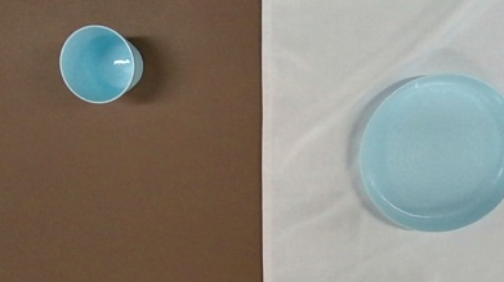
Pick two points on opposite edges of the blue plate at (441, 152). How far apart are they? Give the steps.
Actual size ~ 18.4 cm
Edges: (437, 75), (437, 231)
Apparent size = 231 - 75 = 156 px
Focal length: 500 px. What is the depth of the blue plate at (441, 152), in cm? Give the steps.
Distance = focal length * actual size / apparent size = 500 * 18.4 / 156 = 59.0 cm
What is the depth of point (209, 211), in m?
0.617
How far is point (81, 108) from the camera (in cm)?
59.5
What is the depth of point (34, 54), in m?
0.583
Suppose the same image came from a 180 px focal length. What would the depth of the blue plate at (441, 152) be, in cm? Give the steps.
Distance = focal length * actual size / apparent size = 180 * 18.4 / 156 = 21.2 cm
